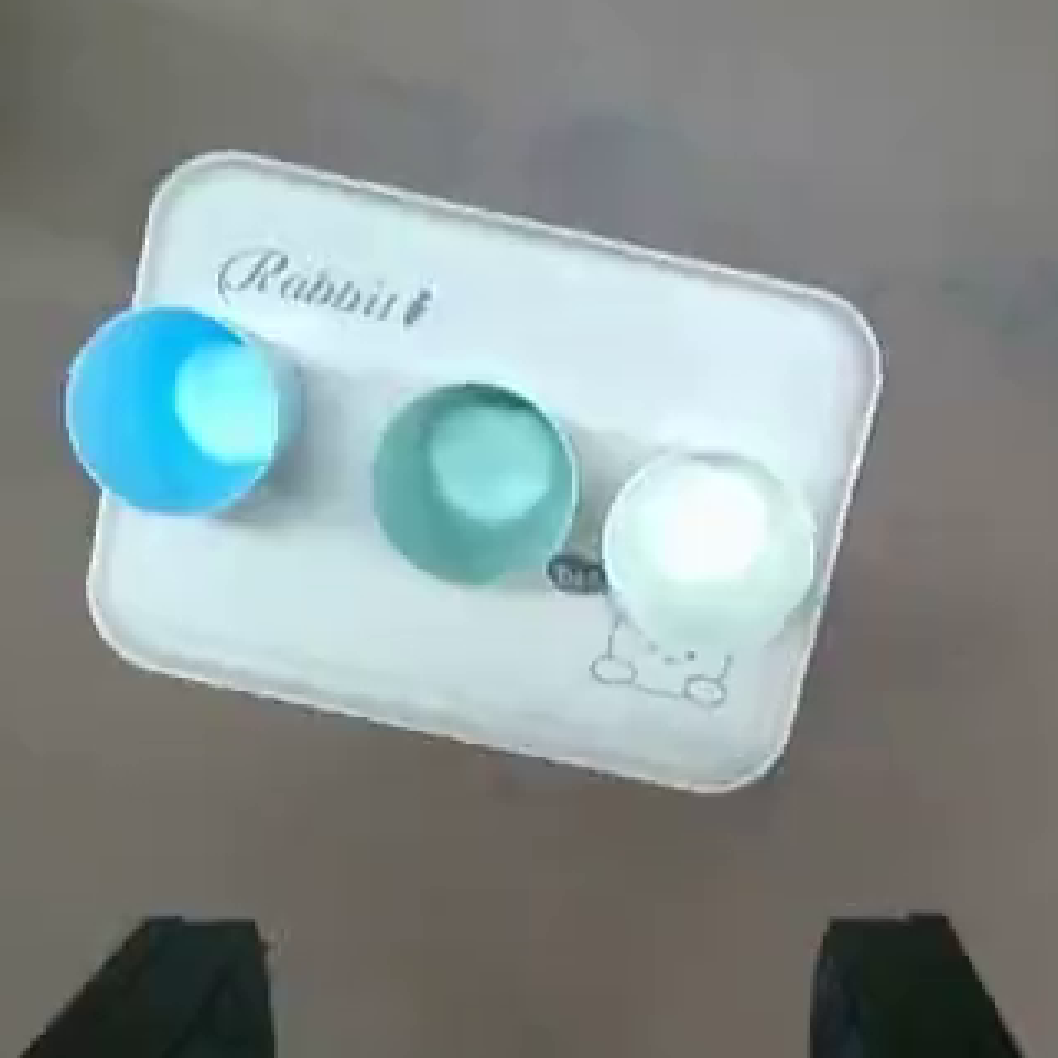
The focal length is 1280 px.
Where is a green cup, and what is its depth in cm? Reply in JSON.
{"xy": [474, 467], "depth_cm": 52.8}
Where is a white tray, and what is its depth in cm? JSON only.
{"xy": [649, 352], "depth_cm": 53.5}
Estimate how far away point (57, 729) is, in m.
0.561
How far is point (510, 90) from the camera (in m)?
0.518
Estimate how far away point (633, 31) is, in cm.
51.5
